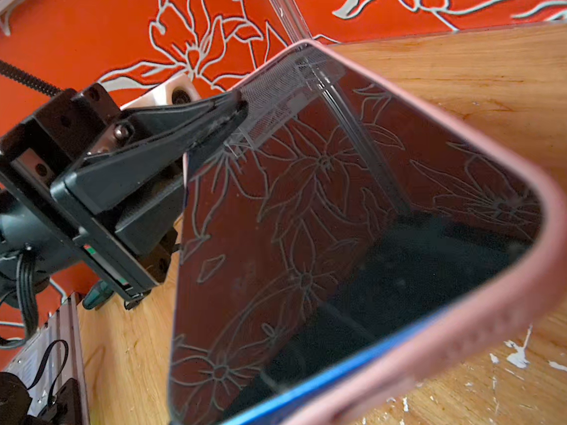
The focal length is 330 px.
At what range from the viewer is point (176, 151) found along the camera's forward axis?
13.9 centimetres

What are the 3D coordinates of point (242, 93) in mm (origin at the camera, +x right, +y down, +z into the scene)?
(-20, -55, 156)

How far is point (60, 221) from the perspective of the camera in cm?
14.7

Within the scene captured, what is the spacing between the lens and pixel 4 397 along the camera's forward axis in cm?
34.6

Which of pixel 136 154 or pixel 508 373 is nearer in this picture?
pixel 136 154

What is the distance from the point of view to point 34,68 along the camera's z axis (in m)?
0.498

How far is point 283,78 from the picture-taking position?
0.145m

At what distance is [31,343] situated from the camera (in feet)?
2.037

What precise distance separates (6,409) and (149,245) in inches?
13.53

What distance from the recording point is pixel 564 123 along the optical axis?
0.343m

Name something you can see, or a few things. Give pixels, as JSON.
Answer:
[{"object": "phone", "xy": [346, 242]}]

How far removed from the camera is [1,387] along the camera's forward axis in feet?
1.147

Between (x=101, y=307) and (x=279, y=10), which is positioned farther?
(x=279, y=10)

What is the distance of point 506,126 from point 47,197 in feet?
1.372

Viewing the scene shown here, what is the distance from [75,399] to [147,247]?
436 millimetres

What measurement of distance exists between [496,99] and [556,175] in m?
0.119

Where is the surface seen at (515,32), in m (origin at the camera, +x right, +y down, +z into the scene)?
(0.294, -0.218, 0.443)

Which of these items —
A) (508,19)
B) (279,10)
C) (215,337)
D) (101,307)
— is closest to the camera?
(215,337)
